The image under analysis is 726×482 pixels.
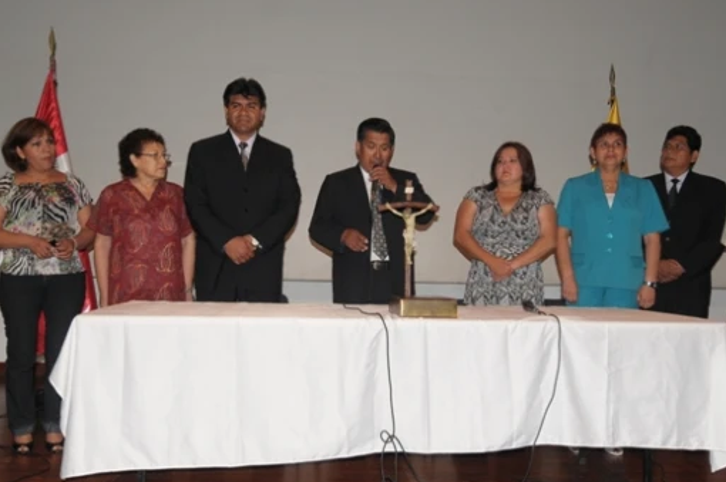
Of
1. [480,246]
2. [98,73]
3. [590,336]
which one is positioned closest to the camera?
[590,336]

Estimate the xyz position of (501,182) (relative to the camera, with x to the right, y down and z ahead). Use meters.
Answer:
(0.63, -0.27, 3.83)

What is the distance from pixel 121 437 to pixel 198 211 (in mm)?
1373

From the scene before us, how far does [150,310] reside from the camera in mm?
2991

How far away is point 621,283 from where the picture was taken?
392 cm

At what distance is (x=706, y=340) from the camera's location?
118 inches

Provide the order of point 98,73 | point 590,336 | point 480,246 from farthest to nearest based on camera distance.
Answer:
point 98,73, point 480,246, point 590,336

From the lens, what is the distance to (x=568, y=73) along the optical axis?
601cm

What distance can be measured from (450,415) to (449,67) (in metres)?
3.52

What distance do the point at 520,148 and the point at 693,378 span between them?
1.31 m

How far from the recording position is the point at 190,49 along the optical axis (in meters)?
5.80

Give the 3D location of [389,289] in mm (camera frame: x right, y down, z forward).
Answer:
(126, 232, 3995)

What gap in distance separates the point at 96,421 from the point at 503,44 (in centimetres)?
421

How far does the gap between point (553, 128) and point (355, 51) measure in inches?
59.5

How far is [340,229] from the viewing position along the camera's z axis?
13.4 feet

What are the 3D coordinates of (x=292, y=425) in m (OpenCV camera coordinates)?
(-0.24, 0.64, 2.87)

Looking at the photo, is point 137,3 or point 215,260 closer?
point 215,260

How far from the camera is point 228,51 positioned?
5818mm

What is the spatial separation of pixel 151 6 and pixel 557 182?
3111 millimetres

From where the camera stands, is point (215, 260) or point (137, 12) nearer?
point (215, 260)

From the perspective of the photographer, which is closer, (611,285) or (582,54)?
(611,285)

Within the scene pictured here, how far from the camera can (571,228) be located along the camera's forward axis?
13.3 feet

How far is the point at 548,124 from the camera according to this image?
236 inches
